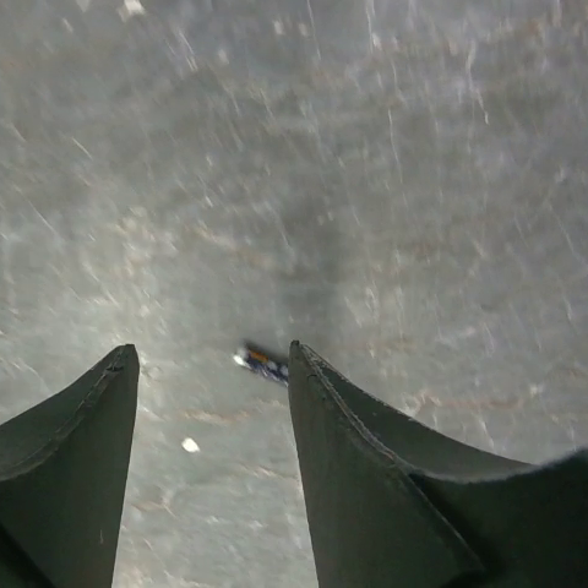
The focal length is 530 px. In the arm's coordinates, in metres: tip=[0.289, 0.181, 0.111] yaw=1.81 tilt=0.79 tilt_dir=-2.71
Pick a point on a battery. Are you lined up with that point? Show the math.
Battery: pixel (252, 358)
Spot straight below the gripper: (253, 309)
Error right in the image ~ 0.000 m
Error up in the image ~ -0.024 m
Image right, in the arm's axes = (cos(yaw), sin(yaw)) = (cos(1.81), sin(1.81)) = (-0.237, 0.972)
Image up, in the arm's axes = (-sin(yaw), cos(yaw)) = (-0.972, -0.237)
Move = error right * image right + error up * image up = 0.000 * (-0.237, 0.972) + (-0.024) * (-0.972, -0.237) = (0.023, 0.006) m
New position = tip + move = (0.289, 0.181) + (0.023, 0.006) = (0.312, 0.187) m
Length of the move = sqrt(0.023**2 + 0.006**2) = 0.024 m
Lined up (within 0.02 m)? 0.024 >= 0.02, so no
